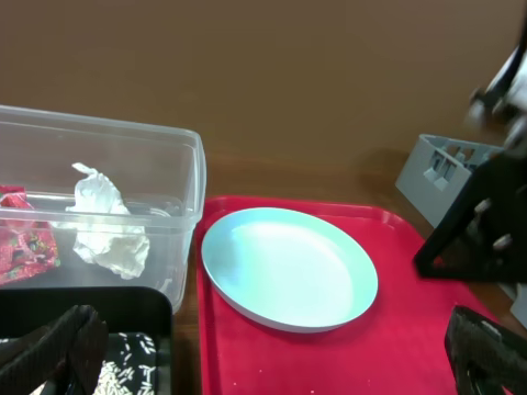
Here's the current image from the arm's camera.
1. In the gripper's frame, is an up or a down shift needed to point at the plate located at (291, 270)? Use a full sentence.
To aim directly at the plate located at (291, 270), the end effector must shift, in its own frame, down.
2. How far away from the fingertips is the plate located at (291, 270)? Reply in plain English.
Straight-line range from the fingertips to the plate located at (291, 270): 291 millimetres.
